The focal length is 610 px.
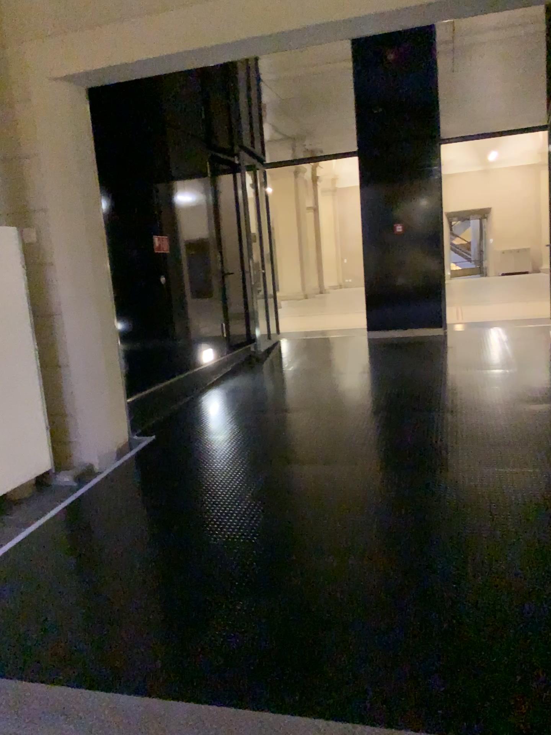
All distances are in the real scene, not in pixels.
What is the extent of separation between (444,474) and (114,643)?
6.91 feet

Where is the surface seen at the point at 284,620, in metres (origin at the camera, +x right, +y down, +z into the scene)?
(0.04, 1.06, 2.49)

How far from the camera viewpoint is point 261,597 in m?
2.70

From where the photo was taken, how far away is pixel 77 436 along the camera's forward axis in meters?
4.79

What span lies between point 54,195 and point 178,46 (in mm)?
1393

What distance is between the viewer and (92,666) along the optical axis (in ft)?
7.82

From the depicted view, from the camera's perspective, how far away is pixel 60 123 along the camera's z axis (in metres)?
4.52

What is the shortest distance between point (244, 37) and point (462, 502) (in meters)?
3.24

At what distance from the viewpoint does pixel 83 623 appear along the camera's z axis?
8.66ft

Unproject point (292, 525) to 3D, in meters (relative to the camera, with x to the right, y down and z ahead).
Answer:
(0.10, 0.90, 3.31)

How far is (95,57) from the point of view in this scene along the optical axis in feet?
14.2

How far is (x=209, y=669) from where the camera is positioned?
7.45 ft

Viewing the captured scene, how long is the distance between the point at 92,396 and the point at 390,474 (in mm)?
2485

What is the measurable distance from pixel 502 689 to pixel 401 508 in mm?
1378

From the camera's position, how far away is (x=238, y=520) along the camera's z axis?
344 cm

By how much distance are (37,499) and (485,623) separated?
295cm

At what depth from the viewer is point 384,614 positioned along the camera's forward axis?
250 centimetres

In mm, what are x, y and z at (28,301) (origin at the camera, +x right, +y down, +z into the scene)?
(-1804, -426, 4488)
